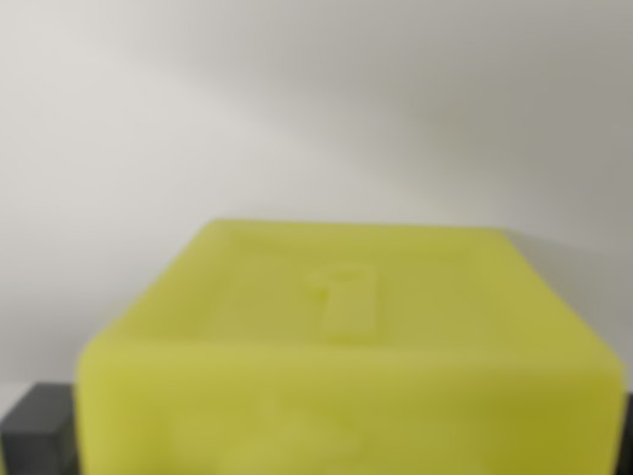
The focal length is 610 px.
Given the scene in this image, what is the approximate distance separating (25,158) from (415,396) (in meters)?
0.08

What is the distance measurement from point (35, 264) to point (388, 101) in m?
0.07

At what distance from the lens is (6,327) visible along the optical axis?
11.8cm

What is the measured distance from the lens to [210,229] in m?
0.10

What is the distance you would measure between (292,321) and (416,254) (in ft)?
0.11

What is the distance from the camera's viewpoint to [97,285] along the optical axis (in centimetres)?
11.5

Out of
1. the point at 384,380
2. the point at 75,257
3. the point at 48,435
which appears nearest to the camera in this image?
the point at 384,380

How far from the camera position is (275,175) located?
10.8 cm

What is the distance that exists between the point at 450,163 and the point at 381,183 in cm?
1.2

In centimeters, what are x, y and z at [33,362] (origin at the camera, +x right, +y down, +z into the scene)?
(-5.4, 2.4, 11.9)

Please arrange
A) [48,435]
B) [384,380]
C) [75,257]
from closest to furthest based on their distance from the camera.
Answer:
[384,380]
[48,435]
[75,257]

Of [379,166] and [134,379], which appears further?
[379,166]

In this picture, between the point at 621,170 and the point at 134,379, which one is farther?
the point at 621,170

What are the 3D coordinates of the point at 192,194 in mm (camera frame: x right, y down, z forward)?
(-22, -8, 110)

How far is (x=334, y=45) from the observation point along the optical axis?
0.333 feet

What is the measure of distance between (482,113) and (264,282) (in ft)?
0.16

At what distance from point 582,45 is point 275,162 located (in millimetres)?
55

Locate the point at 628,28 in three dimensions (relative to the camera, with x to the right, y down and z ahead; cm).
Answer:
(5.1, -3.4, 9.7)

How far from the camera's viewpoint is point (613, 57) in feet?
0.32

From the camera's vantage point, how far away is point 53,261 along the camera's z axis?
0.11m

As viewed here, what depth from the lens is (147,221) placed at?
111 mm

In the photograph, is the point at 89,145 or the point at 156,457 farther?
the point at 89,145

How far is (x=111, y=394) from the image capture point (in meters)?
0.07
